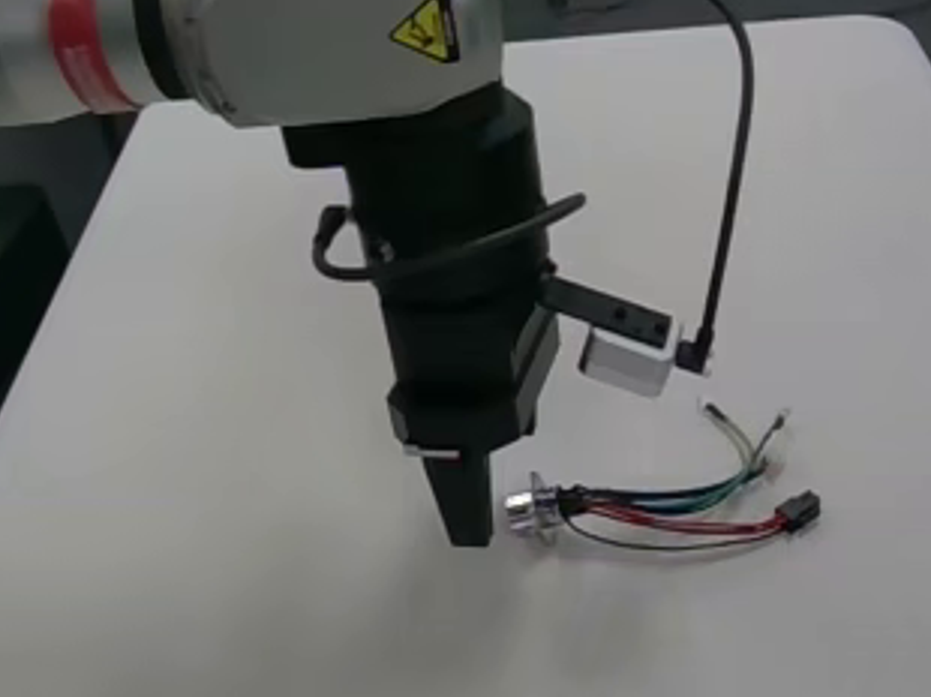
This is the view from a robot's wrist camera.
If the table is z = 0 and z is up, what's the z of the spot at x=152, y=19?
12.3 inches
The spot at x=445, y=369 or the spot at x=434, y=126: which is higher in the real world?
the spot at x=434, y=126
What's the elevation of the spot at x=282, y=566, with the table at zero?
0.0 inches
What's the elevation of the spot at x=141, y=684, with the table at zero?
0.0 inches
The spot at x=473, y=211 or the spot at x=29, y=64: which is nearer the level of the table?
the spot at x=473, y=211
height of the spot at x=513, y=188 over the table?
8.9 inches
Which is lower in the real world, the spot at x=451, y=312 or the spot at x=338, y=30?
the spot at x=451, y=312
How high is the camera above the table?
18.7 inches
